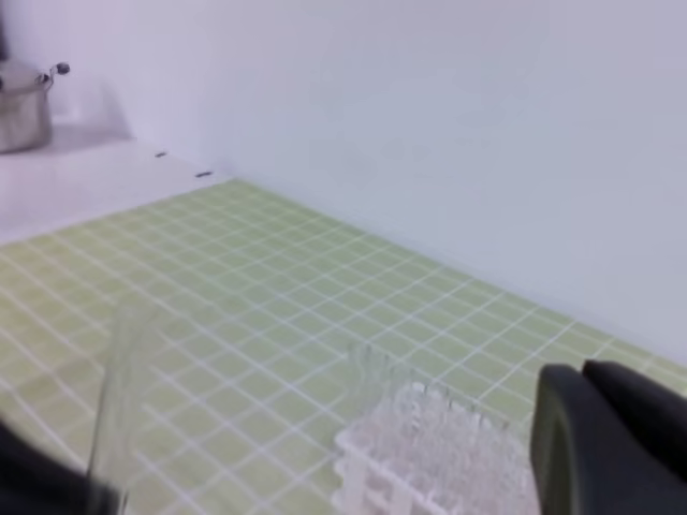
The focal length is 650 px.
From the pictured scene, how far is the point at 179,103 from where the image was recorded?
3.961 feet

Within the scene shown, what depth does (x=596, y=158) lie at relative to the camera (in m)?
0.722

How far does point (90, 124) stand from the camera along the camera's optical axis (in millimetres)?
1426

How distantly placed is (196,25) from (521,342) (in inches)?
29.53

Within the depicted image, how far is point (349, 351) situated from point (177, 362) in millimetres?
181

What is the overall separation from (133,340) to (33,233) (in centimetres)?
33.4

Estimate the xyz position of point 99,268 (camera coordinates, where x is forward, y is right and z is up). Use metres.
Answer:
(0.844, -0.300, 0.009)

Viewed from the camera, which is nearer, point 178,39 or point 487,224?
point 487,224

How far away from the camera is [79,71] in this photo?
1408 mm

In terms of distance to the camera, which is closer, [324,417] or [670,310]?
[324,417]

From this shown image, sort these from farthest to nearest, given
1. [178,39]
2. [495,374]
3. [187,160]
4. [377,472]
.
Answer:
[187,160], [178,39], [495,374], [377,472]

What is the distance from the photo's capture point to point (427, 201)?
89.5 cm

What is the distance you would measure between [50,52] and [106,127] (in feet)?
0.798

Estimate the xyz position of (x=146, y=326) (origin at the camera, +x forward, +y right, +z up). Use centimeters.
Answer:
(72.8, -20.7, -5.7)

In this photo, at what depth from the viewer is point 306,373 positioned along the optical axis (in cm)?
66.5

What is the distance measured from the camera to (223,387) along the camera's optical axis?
0.638 metres

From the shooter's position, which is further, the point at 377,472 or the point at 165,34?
the point at 165,34

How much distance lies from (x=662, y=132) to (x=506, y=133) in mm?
174

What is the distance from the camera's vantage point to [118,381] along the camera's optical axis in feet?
2.100

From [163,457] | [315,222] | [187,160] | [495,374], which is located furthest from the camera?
[187,160]

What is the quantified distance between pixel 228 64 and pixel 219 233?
1.014 feet

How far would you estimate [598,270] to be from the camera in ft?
2.506

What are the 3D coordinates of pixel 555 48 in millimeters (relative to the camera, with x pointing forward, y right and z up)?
(710, 241, 245)
